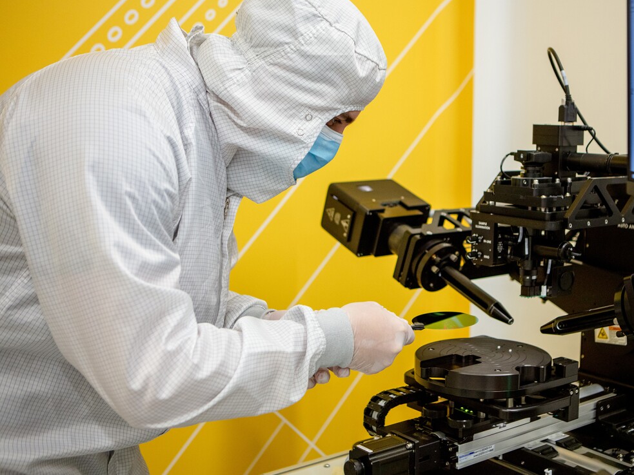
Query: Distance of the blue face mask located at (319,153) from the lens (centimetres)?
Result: Approximately 160.3 cm.
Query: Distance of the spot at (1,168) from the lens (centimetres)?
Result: Approximately 135.6 cm.
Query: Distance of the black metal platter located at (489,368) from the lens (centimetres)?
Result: Approximately 153.9 cm.
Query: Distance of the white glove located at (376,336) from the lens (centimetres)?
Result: Approximately 153.1 cm.
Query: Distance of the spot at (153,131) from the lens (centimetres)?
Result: Approximately 136.4 cm.
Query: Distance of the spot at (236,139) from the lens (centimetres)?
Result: Approximately 150.7 cm.
